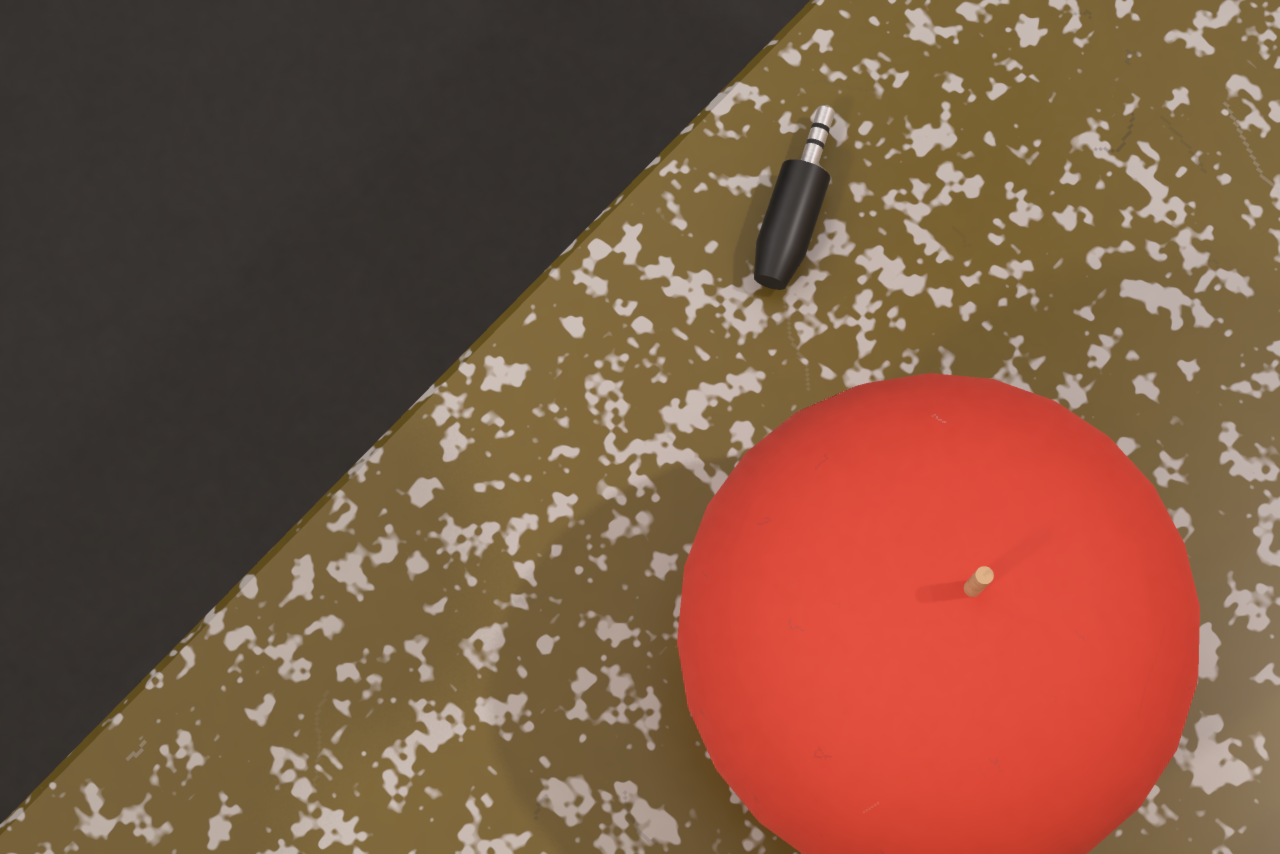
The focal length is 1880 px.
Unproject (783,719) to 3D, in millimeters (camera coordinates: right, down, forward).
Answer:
(21, 43, 276)

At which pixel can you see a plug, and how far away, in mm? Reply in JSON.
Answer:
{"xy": [793, 209], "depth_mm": 355}

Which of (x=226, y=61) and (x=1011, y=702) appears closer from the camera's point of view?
(x=1011, y=702)

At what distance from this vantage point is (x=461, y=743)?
339mm

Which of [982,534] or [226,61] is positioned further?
[226,61]

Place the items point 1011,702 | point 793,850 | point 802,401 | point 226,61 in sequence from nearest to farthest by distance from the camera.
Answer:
point 1011,702 < point 793,850 < point 802,401 < point 226,61

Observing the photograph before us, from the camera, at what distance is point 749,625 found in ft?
0.917

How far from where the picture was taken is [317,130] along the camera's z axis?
1356 mm

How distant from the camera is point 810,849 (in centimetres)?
29.0

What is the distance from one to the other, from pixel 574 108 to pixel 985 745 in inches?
44.48

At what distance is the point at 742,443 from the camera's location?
35.4 centimetres

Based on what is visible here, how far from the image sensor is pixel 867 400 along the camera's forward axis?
11.50 inches

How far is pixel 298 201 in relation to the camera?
1341mm

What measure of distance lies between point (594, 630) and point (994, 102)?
13.1cm

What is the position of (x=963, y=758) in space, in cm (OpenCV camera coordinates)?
(4.6, 4.7, 26.8)

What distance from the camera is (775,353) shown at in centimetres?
35.8

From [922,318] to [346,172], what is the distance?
3.394 ft

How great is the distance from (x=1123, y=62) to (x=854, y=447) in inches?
5.29
